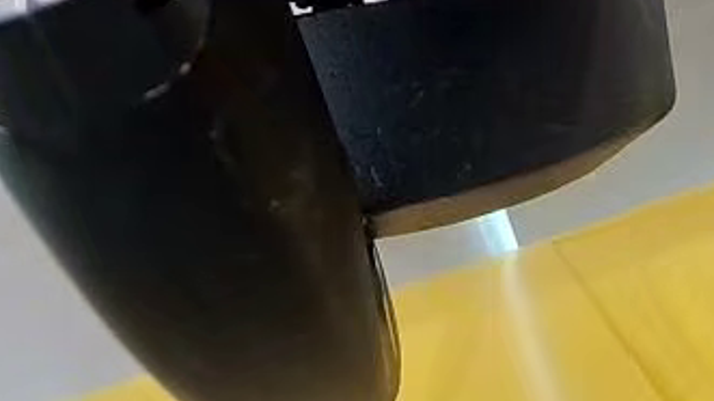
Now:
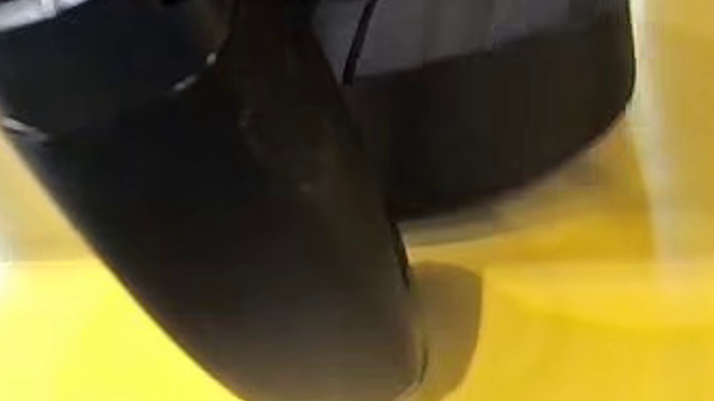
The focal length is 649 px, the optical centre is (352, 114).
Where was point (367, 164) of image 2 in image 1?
on the gripper
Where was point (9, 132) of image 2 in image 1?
on the gripper
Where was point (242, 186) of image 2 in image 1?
on the gripper
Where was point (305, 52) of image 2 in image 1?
on the gripper
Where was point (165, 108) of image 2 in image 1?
on the gripper
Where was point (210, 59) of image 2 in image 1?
on the gripper
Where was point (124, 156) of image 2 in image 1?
on the gripper
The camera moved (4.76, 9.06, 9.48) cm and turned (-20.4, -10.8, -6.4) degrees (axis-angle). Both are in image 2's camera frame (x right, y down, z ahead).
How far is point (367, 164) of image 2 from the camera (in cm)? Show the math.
Same point in image 1: it moves with the camera, so can't triangulate
Depth ~ 7.2 cm
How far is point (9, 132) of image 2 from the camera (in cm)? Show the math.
Same point in image 1: it moves with the camera, so can't triangulate
Depth ~ 5.3 cm
